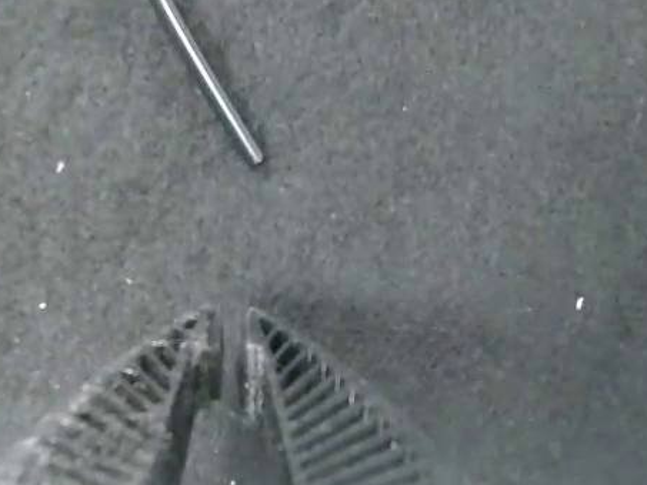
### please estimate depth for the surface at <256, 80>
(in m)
~0.138 meters

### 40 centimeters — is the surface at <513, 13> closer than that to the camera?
yes

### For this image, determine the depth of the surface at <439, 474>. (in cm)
~8.9 centimeters

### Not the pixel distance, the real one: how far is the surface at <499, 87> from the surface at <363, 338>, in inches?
~2.4 inches

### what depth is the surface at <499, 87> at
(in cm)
~14.4 centimeters

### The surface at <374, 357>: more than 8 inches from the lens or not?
no

